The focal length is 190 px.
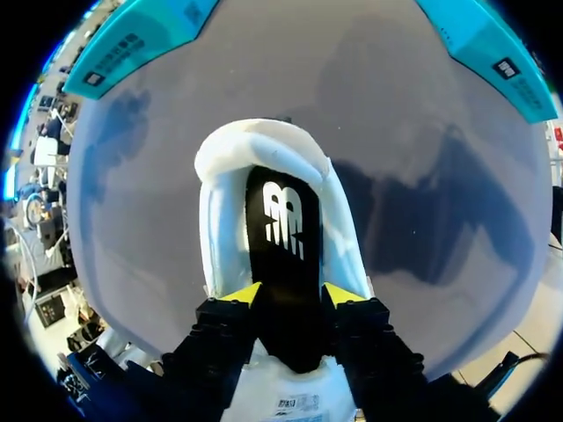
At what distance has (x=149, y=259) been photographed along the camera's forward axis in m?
0.20

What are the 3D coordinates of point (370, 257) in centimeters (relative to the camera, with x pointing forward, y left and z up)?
(17.6, -7.9, -4.2)

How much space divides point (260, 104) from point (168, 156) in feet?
0.42

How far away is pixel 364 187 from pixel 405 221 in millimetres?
59

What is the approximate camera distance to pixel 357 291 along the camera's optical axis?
3.84 inches

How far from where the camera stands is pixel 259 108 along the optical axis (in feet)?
0.55

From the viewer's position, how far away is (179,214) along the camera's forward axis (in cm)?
18.8

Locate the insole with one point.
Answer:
(283, 255)

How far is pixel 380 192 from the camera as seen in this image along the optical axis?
0.549ft

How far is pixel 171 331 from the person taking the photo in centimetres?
21.9

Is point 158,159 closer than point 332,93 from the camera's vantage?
No

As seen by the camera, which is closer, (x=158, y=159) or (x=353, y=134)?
(x=353, y=134)

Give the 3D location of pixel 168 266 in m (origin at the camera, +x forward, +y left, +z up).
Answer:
(0.200, 0.167, -0.067)

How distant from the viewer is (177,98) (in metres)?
0.17

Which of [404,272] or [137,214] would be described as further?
[137,214]

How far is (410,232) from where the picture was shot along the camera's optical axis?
0.17 meters

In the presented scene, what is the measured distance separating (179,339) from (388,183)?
385mm

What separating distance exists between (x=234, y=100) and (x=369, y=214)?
18.6cm
